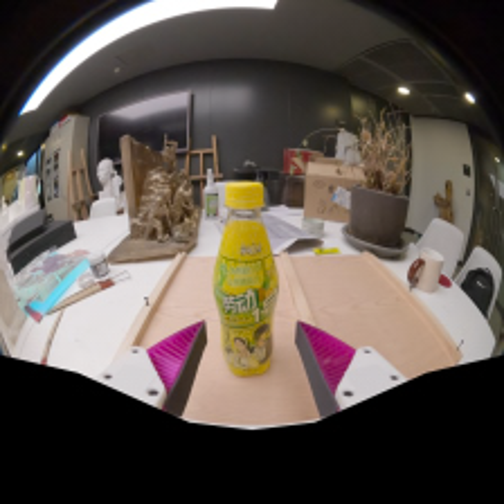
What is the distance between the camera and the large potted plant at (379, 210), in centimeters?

Approximately 49.8cm.

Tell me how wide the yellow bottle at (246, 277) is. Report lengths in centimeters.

Something like 5.5cm.

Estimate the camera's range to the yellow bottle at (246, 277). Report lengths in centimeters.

Somewhere near 15.7cm.

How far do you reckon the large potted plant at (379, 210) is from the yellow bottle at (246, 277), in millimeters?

Close to 537mm.

